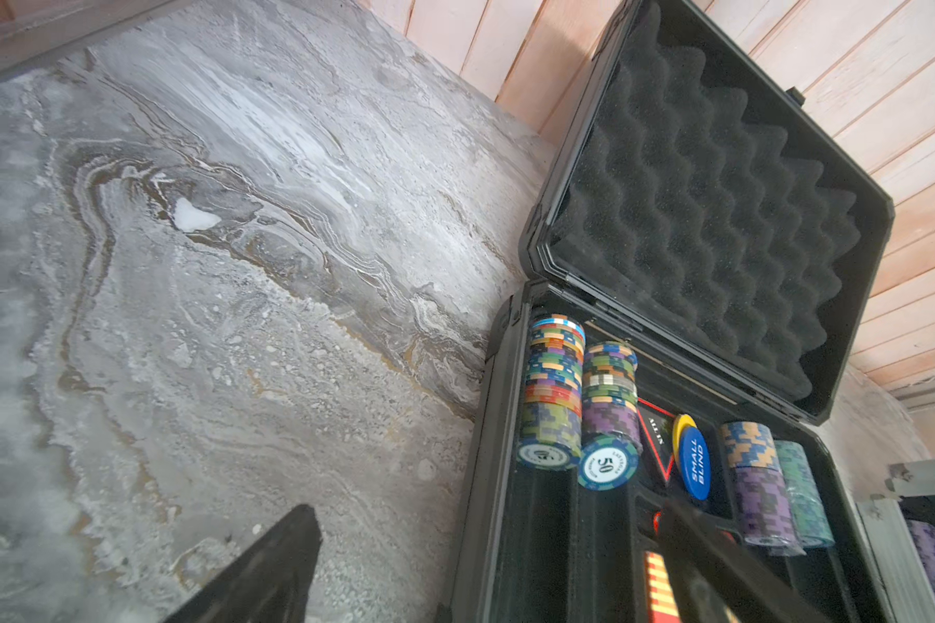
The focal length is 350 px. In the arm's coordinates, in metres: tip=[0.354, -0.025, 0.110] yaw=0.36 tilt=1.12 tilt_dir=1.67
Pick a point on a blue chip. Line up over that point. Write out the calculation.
Blue chip: at (606, 462)
Where the gripper would land: (396, 538)
Gap right in the picture ≈ 0.112 m
Gap up in the picture ≈ 0.037 m
Picture right, in the arm's axes = (cos(yaw), sin(yaw)) = (cos(0.36), sin(0.36)) = (0.936, 0.352)
Picture up, in the arm's axes = (-sin(yaw), cos(yaw)) = (-0.352, 0.936)
Move = gap right × picture right + gap up × picture up = 0.112 × (0.936, 0.352) + 0.037 × (-0.352, 0.936) = (0.092, 0.074) m
Target = tip + move = (0.354, -0.025) + (0.092, 0.074) = (0.446, 0.049) m
Distance to move = √(0.092² + 0.074²) = 0.118 m
Lined up to begin with (within 0.02 m)? 0.118 ≥ 0.02, so no
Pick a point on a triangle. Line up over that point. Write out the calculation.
Triangle: at (656, 429)
Where the gripper would land: (396, 538)
Gap right in the picture ≈ 0.178 m
Gap up in the picture ≈ 0.067 m
Picture right, in the arm's axes = (cos(yaw), sin(yaw)) = (cos(0.36), sin(0.36)) = (0.936, 0.352)
Picture up, in the arm's axes = (-sin(yaw), cos(yaw)) = (-0.352, 0.936)
Move = gap right × picture right + gap up × picture up = 0.178 × (0.936, 0.352) + 0.067 × (-0.352, 0.936) = (0.143, 0.125) m
Target = tip + move = (0.354, -0.025) + (0.143, 0.125) = (0.497, 0.100) m
Distance to move = √(0.143² + 0.125²) = 0.190 m
Lined up to begin with (within 0.02 m)? 0.190 ≥ 0.02, so no
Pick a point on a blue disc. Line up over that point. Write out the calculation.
Blue disc: at (694, 463)
Where the gripper would land: (396, 538)
Gap right in the picture ≈ 0.205 m
Gap up in the picture ≈ 0.046 m
Picture right, in the arm's axes = (cos(yaw), sin(yaw)) = (cos(0.36), sin(0.36)) = (0.936, 0.352)
Picture up, in the arm's axes = (-sin(yaw), cos(yaw)) = (-0.352, 0.936)
Move = gap right × picture right + gap up × picture up = 0.205 × (0.936, 0.352) + 0.046 × (-0.352, 0.936) = (0.176, 0.115) m
Target = tip + move = (0.354, -0.025) + (0.176, 0.115) = (0.530, 0.090) m
Distance to move = √(0.176² + 0.115²) = 0.210 m
Lined up to begin with (within 0.02 m)? 0.210 ≥ 0.02, so no
